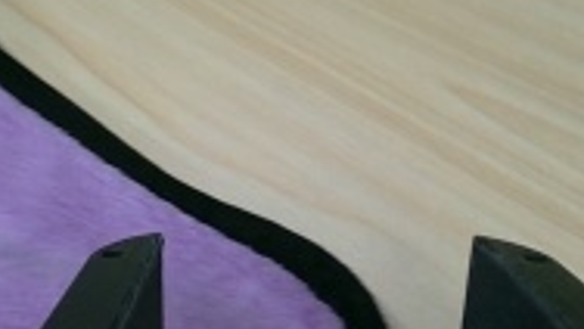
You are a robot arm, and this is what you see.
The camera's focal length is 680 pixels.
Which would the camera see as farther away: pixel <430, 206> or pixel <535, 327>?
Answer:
pixel <430, 206>
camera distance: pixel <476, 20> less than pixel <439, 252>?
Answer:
nope
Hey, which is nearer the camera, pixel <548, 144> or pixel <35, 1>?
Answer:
pixel <548, 144>
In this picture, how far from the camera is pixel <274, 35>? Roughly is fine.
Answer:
193 millimetres
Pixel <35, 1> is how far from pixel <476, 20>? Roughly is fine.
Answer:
128 millimetres
